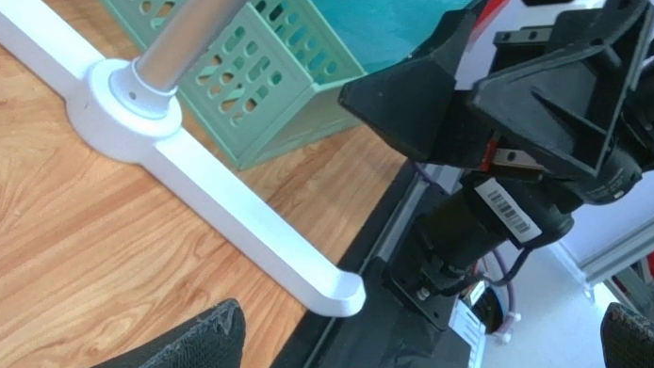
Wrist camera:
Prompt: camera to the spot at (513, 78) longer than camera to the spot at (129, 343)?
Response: no

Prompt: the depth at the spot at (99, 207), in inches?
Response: 13.8

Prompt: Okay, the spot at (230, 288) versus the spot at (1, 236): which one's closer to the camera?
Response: spot at (1, 236)

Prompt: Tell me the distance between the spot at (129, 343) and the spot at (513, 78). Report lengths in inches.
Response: 8.7

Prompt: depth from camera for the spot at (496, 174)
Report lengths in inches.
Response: 14.1

